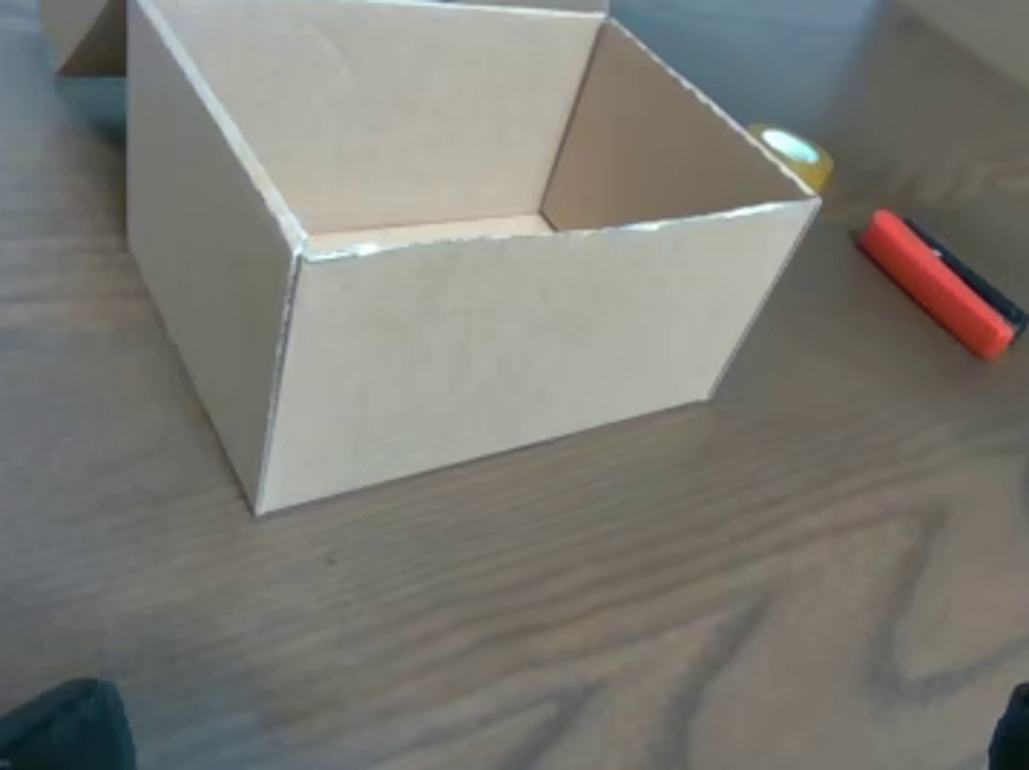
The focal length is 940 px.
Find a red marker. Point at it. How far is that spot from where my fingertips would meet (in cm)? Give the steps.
Where the fingertips would meet: pixel (544, 734), depth ≈ 9.5 cm
Red marker: pixel (938, 283), depth ≈ 49.5 cm
Forward = object depth - fingertip depth = 49.5 - 9.5 = 40.0 cm
Right of the fingertips ≈ 20.6 cm
Down from the fingertips ≈ -9.8 cm
Straight-line distance = sqrt(forward^2 + right^2 + down^2) = sqrt(40.0^2 + 20.6^2 + (-9.8)^2) = 46.0 cm
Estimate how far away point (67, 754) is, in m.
0.084
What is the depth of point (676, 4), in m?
0.748
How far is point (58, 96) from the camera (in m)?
0.401
